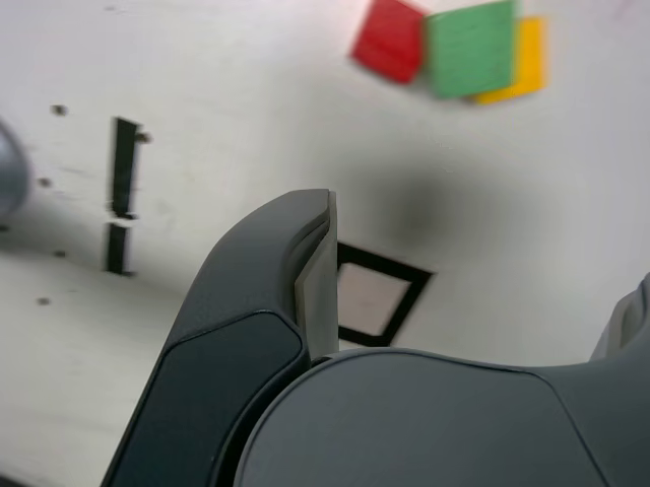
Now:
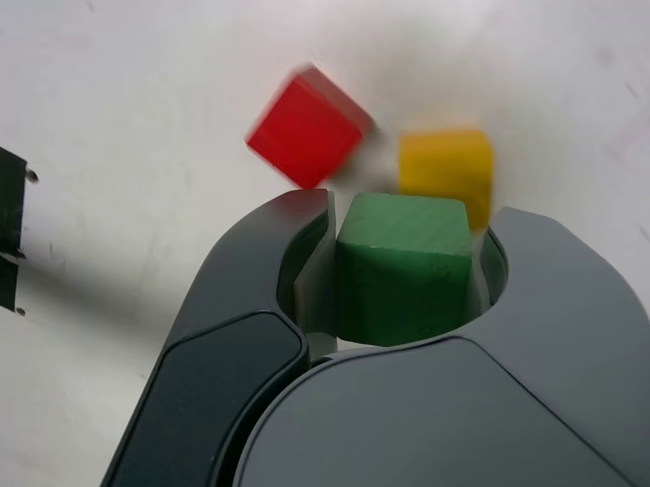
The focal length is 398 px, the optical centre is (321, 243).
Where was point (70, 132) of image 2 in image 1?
[179, 87]
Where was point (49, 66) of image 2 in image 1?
[162, 31]
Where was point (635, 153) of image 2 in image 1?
out of view
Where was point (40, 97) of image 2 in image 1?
[153, 62]
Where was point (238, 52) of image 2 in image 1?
out of view
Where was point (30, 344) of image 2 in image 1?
[139, 312]
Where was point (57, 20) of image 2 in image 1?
out of view
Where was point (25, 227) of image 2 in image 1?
[136, 190]
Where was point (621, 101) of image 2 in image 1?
out of view
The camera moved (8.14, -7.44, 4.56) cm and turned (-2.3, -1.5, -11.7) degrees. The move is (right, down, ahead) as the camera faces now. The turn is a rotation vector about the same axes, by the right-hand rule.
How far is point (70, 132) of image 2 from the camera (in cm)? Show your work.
Same point in image 1: (179, 87)
Lens distortion: small
With the camera's turn undone = (179, 87) rotated by (2.3, 1.5, 11.7) degrees = (225, 45)
Parallax in x = 225 - 70 = 155 px
Pixels from centre = 225 - 321 = -96 px
Depth = (focal length * move right - pixels from centre * move ahead) / parallax = (398 * 8.14 - (-96) * 4.56) / 155 = (3239.72 - (-437.76)) / 155 = 3677.48 / 155 = 23.7 cm
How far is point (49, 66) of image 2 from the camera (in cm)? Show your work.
Same point in image 1: (162, 31)
Lens distortion: small
With the camera's turn undone = (162, 31) rotated by (2.3, 1.5, 11.7) degrees = (219, -15)
Parallax in x = 219 - 49 = 170 px
Pixels from centre = 219 - 321 = -102 px
Depth = (focal length * move right - pixels from centre * move ahead) / parallax = (398 * 8.14 - (-102) * 4.56) / 170 = (3239.72 - (-465.12)) / 170 = 3704.84 / 170 = 21.8 cm
